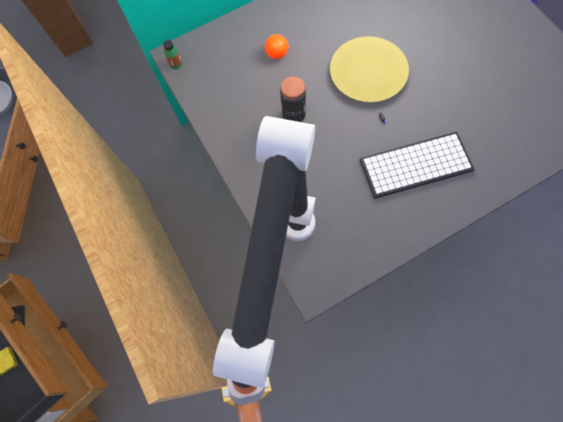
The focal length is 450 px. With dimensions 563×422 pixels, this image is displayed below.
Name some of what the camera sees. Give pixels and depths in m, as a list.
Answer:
- jar [293, 99]: 1.254 m
- keyboard [416, 164]: 1.295 m
- bottle [172, 55]: 1.405 m
- plate [369, 69]: 1.427 m

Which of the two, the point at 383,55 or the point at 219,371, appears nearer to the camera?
the point at 219,371

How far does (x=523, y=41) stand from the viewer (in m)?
1.438

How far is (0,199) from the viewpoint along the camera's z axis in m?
1.683

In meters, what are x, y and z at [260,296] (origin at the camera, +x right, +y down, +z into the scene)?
(-0.033, 0.130, 0.685)

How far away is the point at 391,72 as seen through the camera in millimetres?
1418

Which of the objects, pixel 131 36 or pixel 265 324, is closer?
pixel 265 324

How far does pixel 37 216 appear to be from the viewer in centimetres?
212.2

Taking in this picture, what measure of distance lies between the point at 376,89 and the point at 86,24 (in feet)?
6.173

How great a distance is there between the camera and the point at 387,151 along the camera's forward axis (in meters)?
1.317

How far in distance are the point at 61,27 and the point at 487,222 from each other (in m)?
2.263

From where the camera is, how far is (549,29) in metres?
1.447

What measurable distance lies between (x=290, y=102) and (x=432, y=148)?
436 mm

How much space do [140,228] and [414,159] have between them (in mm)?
917

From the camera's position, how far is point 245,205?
129.7 cm

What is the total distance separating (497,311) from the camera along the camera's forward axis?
73.77 inches

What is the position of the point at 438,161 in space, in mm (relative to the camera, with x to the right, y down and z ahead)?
(454, -143, 1295)

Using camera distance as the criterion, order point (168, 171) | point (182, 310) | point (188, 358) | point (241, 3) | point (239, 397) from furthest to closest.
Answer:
point (168, 171) > point (241, 3) > point (182, 310) > point (188, 358) > point (239, 397)
